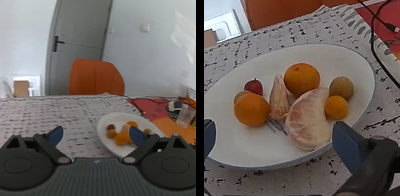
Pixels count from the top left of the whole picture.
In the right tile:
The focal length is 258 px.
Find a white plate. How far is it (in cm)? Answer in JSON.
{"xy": [363, 70], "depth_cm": 26.3}
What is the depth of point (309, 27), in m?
0.492
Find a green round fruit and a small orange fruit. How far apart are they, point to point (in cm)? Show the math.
Green round fruit: pixel (341, 87), depth: about 26.4 cm
Small orange fruit: pixel (336, 107), depth: about 24.8 cm
Gap in the image plane: about 2.0 cm
Depth gap = 26.4 - 24.8 = 1.6 cm
Distance = sqrt(gap in the image plane^2 + depth gap^2) = sqrt(2.0^2 + 1.6^2) = 2.6 cm
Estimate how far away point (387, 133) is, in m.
0.220
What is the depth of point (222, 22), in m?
1.806
